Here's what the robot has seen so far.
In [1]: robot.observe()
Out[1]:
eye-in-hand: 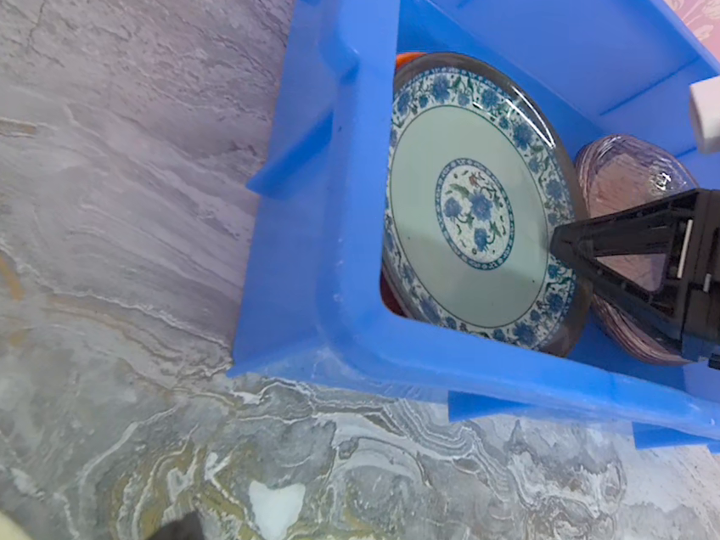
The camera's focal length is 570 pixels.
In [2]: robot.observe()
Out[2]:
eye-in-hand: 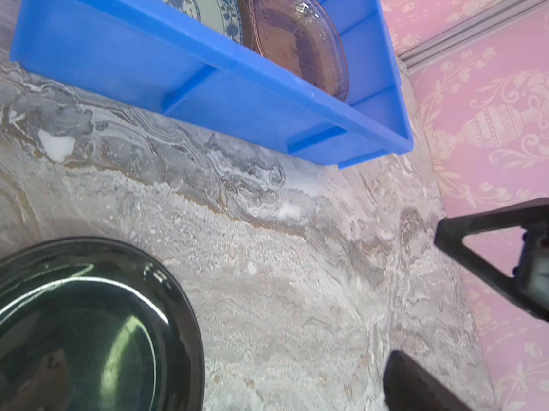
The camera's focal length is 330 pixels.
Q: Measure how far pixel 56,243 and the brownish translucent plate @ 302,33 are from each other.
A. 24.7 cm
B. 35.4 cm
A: B. 35.4 cm
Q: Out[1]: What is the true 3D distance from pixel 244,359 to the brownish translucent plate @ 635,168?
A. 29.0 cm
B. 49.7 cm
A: A. 29.0 cm
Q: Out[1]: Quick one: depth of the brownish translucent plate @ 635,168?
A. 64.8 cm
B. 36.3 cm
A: B. 36.3 cm
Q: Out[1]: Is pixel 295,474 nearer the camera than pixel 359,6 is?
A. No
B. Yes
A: A. No
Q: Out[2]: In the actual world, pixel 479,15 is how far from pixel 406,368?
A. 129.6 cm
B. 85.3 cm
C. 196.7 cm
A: B. 85.3 cm
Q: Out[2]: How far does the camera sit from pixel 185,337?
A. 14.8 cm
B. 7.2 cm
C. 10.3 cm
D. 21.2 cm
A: D. 21.2 cm
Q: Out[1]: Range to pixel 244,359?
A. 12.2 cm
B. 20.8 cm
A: B. 20.8 cm
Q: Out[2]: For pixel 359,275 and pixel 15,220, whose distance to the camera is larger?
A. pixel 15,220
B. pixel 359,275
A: B. pixel 359,275
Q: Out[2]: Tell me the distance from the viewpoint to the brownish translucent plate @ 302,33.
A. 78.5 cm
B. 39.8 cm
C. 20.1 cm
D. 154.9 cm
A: B. 39.8 cm
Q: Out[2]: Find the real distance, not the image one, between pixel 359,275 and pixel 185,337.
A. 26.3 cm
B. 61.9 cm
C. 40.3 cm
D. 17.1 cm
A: A. 26.3 cm
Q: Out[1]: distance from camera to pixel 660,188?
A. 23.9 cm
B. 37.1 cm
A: B. 37.1 cm
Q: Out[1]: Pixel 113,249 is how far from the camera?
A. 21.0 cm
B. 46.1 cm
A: A. 21.0 cm
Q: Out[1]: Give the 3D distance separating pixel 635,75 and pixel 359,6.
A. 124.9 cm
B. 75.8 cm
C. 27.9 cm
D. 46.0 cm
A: C. 27.9 cm
